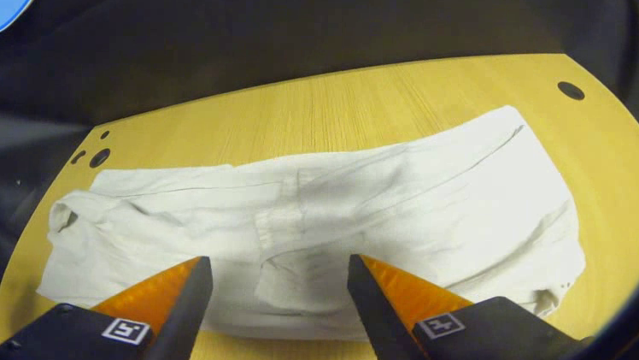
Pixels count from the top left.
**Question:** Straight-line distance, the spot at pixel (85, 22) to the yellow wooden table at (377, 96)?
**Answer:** 18.5 inches

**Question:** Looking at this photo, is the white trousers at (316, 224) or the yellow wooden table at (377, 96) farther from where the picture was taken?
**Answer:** the yellow wooden table

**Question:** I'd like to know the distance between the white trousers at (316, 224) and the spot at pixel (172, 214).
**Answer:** 6.8 inches

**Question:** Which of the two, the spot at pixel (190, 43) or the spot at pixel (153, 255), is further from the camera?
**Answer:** the spot at pixel (190, 43)

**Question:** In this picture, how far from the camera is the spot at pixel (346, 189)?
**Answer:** 9.0 inches

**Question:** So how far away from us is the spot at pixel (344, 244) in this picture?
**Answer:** 7.8 inches

